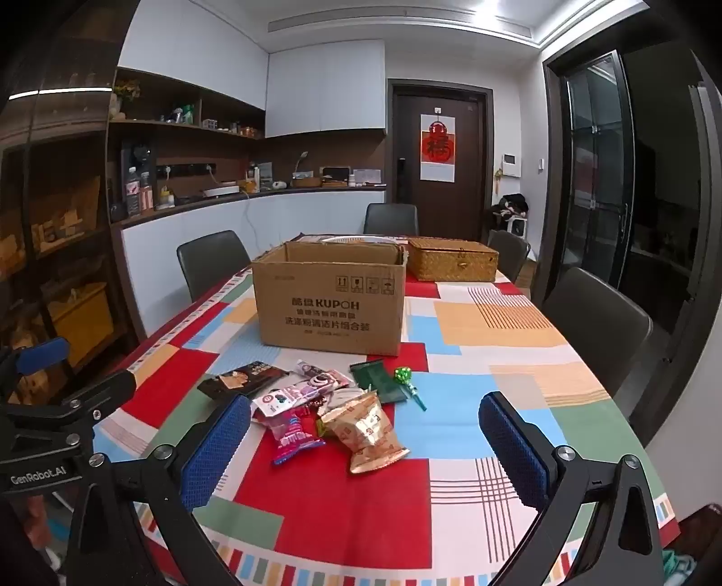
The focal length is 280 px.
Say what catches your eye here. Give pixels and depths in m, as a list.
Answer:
- dark green packet (378,381): 0.374 m
- woven lidded basket (455,263): 0.748 m
- pink packet (293,432): 0.264 m
- box (332,299): 0.404 m
- tan crinkled bag (367,435): 0.255 m

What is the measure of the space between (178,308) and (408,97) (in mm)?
2585

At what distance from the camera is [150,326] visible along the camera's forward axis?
3.156ft

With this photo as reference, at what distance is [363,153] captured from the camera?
2.188 meters

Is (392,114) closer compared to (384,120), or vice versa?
(384,120)

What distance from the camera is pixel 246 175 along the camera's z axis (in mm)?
1822

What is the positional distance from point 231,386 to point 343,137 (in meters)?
2.452

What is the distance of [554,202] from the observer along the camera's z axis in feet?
5.187

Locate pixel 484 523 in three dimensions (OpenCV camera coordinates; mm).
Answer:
(111, 198, 185)

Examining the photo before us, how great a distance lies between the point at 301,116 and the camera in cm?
182.5

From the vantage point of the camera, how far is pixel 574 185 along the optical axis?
139.4cm

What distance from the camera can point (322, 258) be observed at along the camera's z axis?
1.730 feet

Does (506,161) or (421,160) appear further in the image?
(421,160)

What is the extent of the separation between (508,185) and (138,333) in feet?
9.611

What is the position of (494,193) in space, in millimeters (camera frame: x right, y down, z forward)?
(1188, -1083, 2206)

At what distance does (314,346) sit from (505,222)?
224.2cm

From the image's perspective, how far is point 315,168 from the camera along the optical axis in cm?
227.9

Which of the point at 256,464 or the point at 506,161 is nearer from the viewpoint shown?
the point at 256,464
